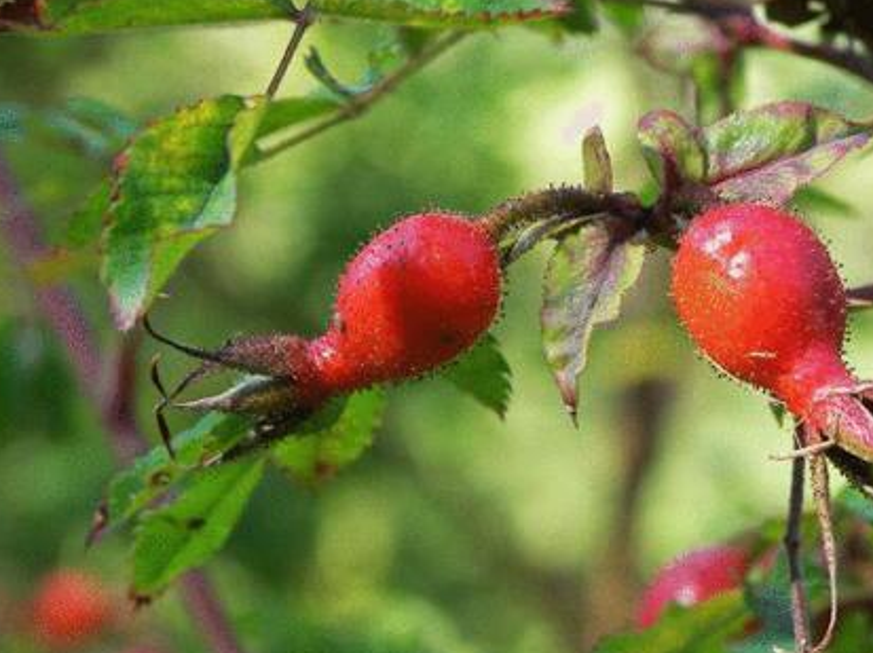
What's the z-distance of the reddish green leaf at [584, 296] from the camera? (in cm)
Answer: 23.4 cm.
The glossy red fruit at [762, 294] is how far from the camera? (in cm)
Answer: 22.6 cm.
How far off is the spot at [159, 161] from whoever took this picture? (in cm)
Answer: 23.2 cm.
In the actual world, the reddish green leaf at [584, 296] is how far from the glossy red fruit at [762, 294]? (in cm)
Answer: 1.6 cm.
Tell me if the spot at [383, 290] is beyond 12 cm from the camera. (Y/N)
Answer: Y.
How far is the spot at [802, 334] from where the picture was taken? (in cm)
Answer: 22.8 cm.
